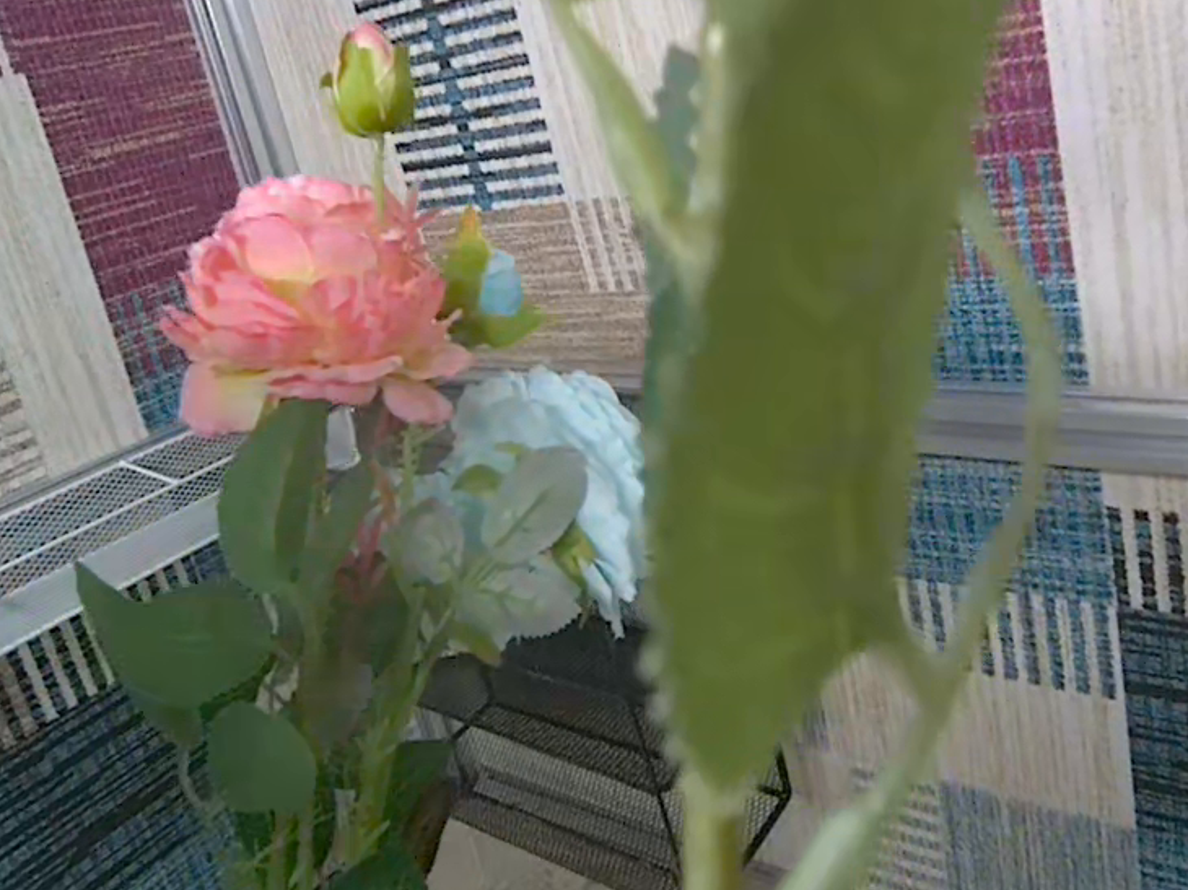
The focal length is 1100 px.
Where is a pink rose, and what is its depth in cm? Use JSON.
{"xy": [316, 280], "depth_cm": 28.3}
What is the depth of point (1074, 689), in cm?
66.3
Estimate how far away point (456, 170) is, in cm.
79.2
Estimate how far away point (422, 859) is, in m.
0.295
